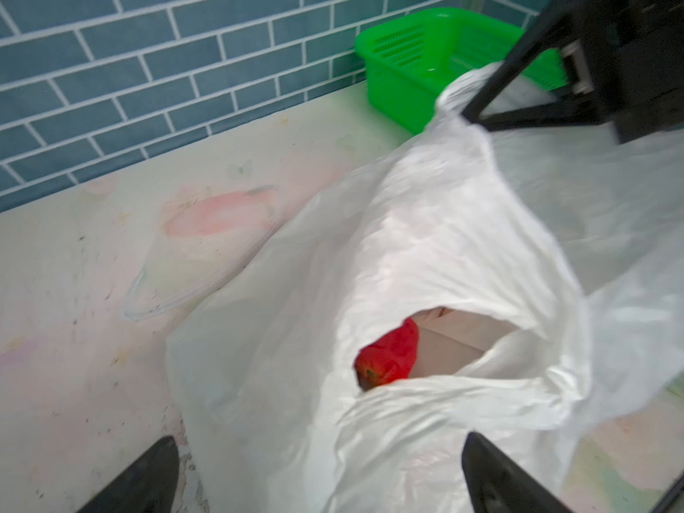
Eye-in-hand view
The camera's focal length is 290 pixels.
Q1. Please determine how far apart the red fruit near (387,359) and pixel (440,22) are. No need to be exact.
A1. Approx. 67 cm

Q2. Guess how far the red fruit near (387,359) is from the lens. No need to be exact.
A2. Approx. 27 cm

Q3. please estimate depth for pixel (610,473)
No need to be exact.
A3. Approx. 27 cm

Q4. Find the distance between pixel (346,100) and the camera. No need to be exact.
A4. Approx. 61 cm

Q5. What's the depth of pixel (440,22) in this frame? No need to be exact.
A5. Approx. 64 cm

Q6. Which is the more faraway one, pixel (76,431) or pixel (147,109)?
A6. Pixel (147,109)

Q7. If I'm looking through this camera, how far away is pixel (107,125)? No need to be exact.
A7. Approx. 45 cm

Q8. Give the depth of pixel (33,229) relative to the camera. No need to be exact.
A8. Approx. 39 cm

